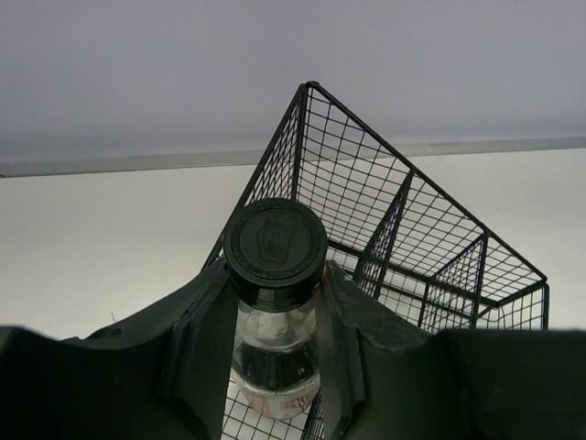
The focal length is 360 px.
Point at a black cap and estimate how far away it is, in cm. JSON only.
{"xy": [276, 238], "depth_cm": 10.9}
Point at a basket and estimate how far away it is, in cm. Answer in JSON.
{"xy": [409, 245], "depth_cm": 42.8}
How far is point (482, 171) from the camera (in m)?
0.49
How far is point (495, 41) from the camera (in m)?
0.39
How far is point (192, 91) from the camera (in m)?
0.41
